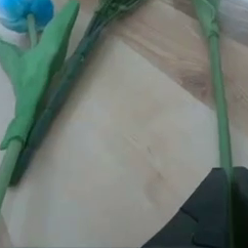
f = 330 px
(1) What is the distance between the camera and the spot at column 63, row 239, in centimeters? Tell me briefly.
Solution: Roughly 14.5cm from the viewpoint.
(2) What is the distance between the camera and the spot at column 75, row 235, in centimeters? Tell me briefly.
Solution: Roughly 14.5cm from the viewpoint.
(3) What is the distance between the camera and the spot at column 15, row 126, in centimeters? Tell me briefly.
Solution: Roughly 18.6cm from the viewpoint.
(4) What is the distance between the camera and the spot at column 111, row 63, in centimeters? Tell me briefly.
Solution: Roughly 22.8cm from the viewpoint.
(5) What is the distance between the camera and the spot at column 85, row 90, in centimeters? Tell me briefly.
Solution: Roughly 21.4cm from the viewpoint.
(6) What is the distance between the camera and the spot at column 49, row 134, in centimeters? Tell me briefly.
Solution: Roughly 19.4cm from the viewpoint.
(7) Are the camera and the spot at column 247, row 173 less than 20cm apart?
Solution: yep
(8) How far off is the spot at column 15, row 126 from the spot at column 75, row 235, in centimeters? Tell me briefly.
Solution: Estimated: 7.0cm.
